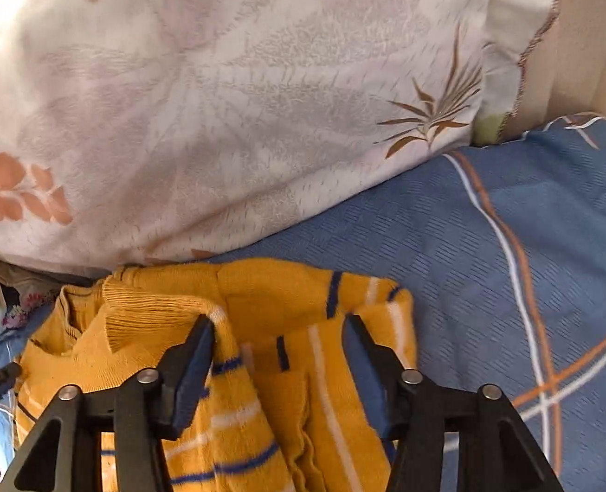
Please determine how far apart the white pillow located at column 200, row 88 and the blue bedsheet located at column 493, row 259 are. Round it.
7 inches.

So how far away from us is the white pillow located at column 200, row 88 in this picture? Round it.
4 inches.

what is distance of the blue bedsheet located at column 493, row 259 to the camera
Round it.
5 inches.

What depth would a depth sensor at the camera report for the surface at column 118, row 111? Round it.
4 inches.

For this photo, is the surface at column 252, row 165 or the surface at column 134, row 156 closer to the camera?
The surface at column 134, row 156.

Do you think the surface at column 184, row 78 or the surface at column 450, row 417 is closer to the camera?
The surface at column 450, row 417.

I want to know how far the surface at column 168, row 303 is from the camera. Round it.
5 inches.

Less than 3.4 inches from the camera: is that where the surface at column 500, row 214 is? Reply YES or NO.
NO.

